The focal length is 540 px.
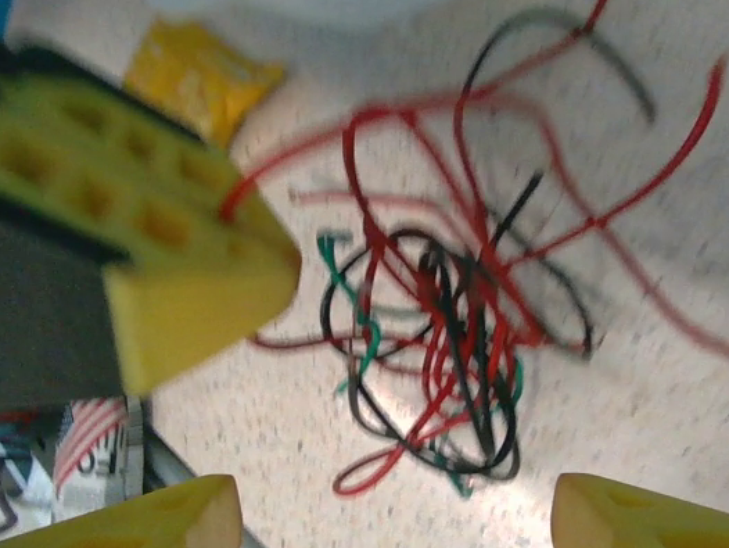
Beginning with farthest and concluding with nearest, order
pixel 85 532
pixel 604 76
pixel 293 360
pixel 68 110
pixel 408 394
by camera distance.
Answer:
pixel 293 360
pixel 408 394
pixel 604 76
pixel 68 110
pixel 85 532

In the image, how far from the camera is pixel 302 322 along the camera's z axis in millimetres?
295

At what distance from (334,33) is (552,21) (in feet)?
0.397

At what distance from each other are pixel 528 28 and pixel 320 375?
0.192 m

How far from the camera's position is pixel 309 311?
0.962ft

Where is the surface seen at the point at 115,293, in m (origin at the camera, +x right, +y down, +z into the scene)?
(-0.041, 0.003, 0.091)

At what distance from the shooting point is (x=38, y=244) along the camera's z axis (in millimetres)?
84

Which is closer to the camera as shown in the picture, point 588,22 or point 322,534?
point 588,22

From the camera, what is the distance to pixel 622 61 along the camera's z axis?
21.5 centimetres

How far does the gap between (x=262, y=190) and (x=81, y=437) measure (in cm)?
19.3

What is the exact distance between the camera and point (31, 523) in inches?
17.03

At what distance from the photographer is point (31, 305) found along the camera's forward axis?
3.62 inches

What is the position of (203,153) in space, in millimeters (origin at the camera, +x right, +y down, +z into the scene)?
(-35, -26, 122)

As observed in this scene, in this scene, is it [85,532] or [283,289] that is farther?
[283,289]

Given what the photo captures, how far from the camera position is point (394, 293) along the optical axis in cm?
26.4

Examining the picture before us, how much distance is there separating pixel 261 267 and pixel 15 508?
1.545 ft

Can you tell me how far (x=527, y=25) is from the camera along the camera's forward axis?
0.240m

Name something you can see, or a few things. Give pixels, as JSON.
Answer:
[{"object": "cables", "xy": [455, 337]}]
